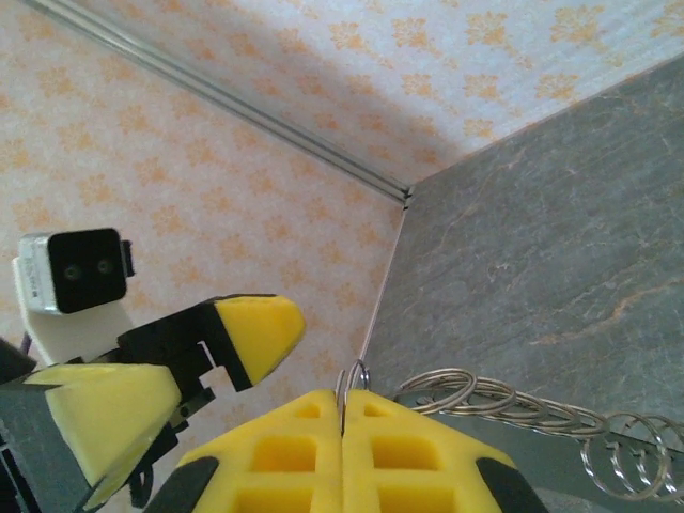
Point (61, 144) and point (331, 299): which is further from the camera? Point (331, 299).
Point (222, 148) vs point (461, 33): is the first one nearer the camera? No.
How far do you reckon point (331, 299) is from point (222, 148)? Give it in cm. 36.4 cm.
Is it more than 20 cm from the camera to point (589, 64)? Yes.
